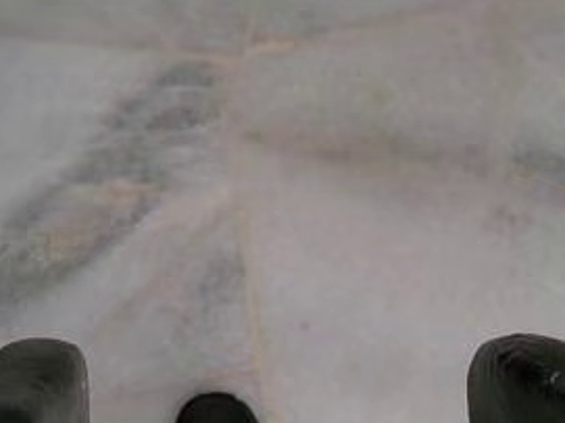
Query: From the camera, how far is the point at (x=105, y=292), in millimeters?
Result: 656 mm
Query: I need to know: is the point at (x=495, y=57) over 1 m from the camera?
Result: no
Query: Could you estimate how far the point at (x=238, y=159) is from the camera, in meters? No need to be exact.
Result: 0.68 m
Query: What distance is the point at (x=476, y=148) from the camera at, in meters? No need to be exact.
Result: 0.69 m
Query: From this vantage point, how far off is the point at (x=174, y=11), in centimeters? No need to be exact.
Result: 70 cm
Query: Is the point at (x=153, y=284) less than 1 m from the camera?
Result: yes
